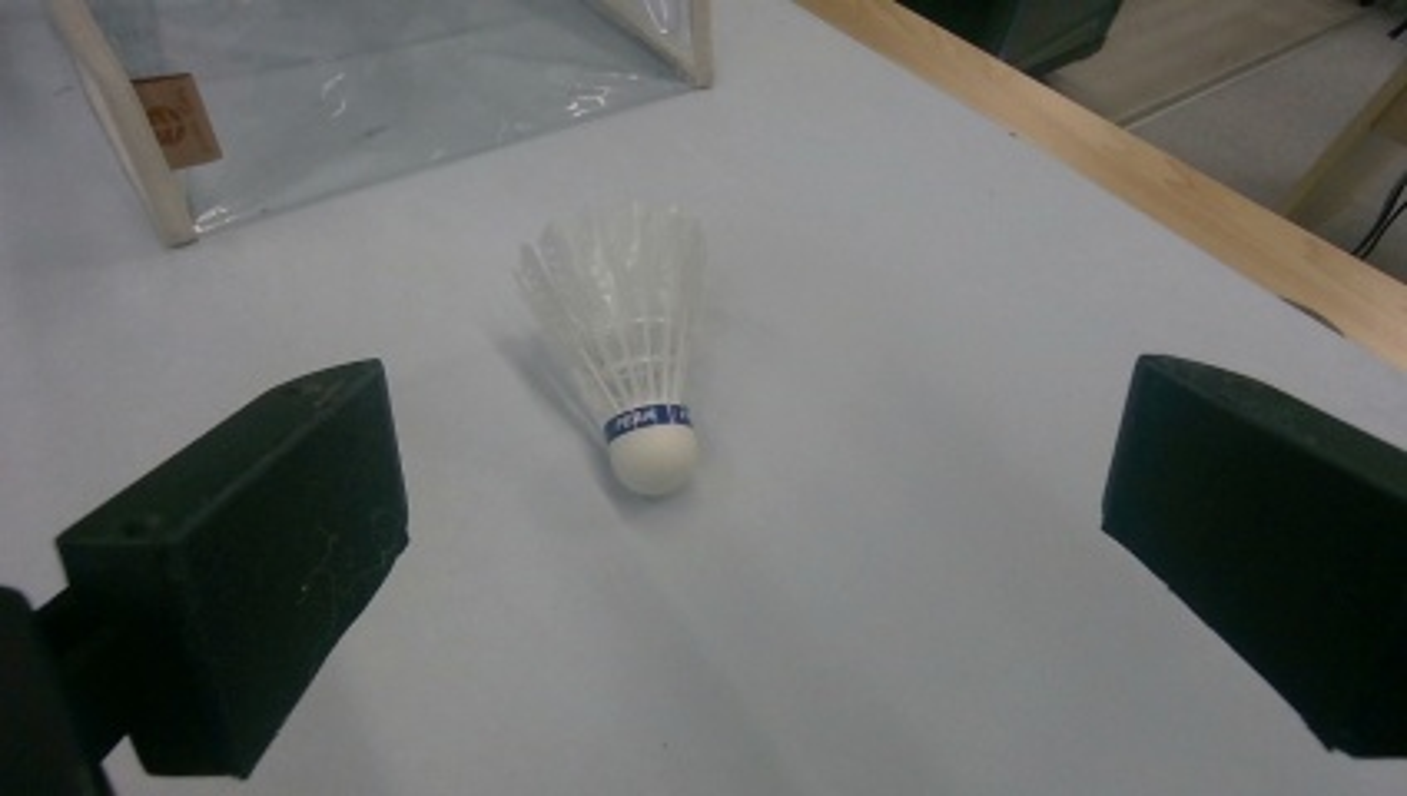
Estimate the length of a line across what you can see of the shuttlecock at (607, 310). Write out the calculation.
Physical span ~ 7.0 cm
Edges: (605, 448), (609, 210)
Span in the image = sqrt((609 - 605)**2 + (448 - 210)**2) = 238 px
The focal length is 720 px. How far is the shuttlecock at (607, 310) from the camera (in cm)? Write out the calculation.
Depth = focal length * physical span / span in the image = 720 * 7.0 / 238 = 21.2 cm
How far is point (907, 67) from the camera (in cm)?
43.3
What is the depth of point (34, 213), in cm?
27.1
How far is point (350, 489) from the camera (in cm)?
7.5
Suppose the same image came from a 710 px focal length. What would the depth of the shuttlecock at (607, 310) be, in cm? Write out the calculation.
Depth = focal length * physical span / span in the image = 710 * 7.0 / 238 = 20.9 cm
